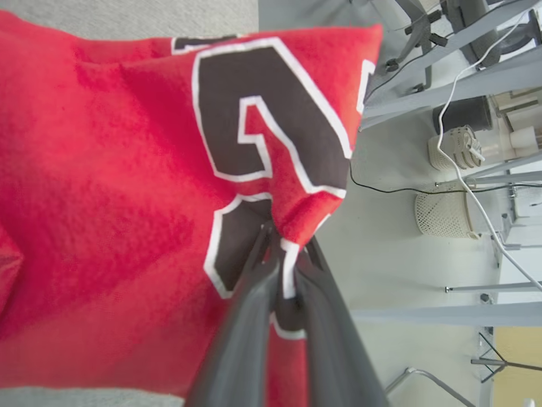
What depth does the camera see point (151, 26) at? (Unit: cm) Answer: About 21 cm.
Please determine whether point (344, 19) is closer to the camera than point (499, 317). Yes or no? Answer: No.
Tell me the distance from the camera to point (127, 48). (Unit: cm) Answer: About 12 cm.
Is it point (416, 173) or point (405, 385) that's closer to the camera? Answer: Point (405, 385).
